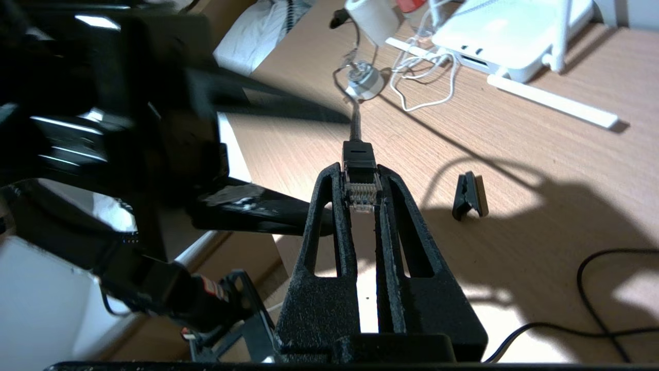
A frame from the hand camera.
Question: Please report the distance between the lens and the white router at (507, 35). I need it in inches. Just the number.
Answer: 18.0

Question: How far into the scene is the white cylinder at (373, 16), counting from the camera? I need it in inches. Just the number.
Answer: 26.2

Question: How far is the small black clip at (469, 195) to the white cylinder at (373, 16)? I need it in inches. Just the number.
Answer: 17.7

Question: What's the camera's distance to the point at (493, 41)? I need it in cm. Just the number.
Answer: 46.8

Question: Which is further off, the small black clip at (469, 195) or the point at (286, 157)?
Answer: point at (286, 157)

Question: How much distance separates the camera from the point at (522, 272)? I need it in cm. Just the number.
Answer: 33.7

